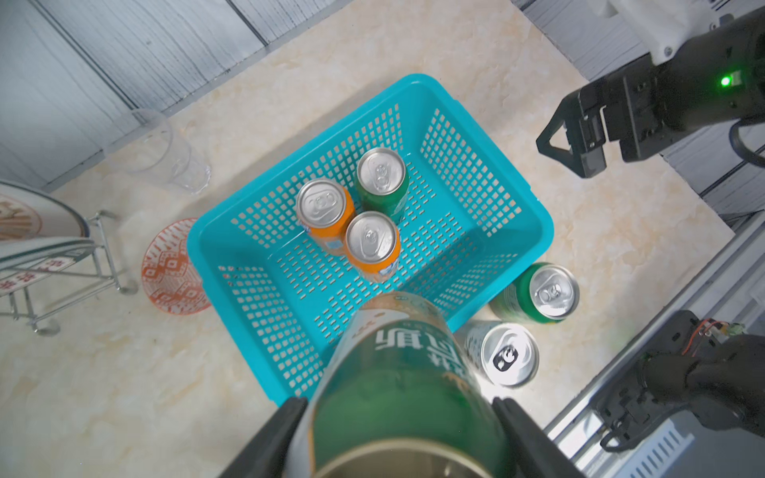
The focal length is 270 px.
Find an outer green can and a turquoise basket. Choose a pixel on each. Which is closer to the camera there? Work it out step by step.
Outer green can: pixel (540, 299), depth: about 28.2 cm
Turquoise basket: pixel (285, 294), depth: about 38.1 cm
Depths: 28.2 < 38.1
Closer to the camera: outer green can
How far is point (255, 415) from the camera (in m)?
0.357
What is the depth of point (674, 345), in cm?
37.4
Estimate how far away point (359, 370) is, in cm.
7.6
